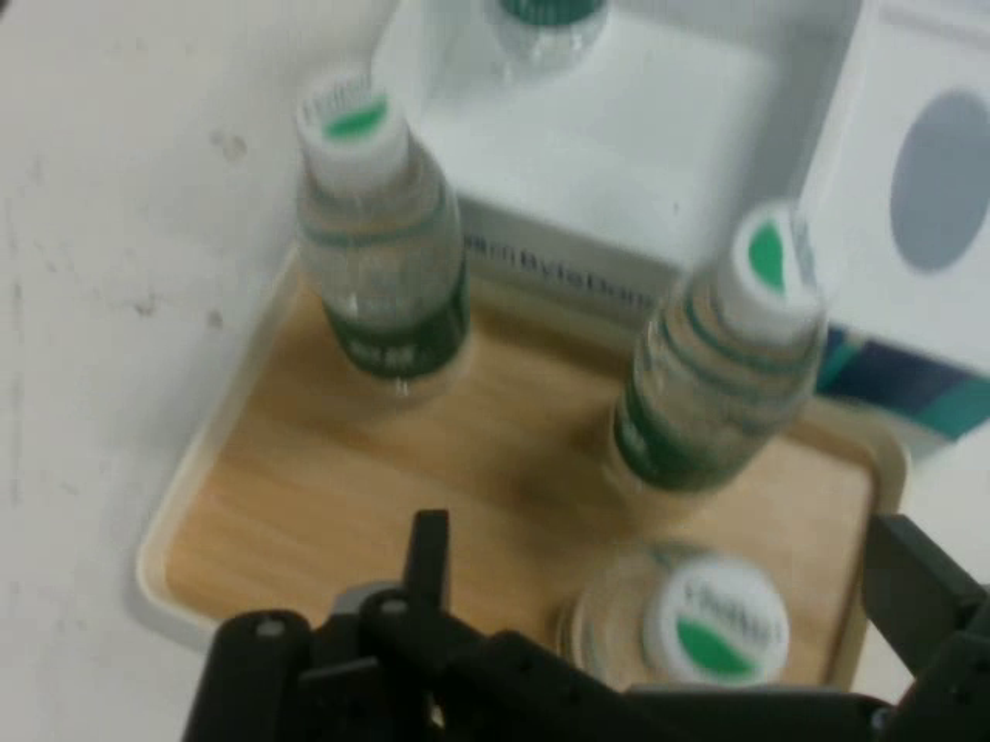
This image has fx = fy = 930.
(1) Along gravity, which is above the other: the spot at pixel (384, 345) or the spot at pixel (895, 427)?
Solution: the spot at pixel (384, 345)
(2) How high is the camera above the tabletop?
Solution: 42.4cm
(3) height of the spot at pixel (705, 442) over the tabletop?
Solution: 10.1cm
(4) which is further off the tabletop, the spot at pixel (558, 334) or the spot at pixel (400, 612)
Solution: the spot at pixel (400, 612)
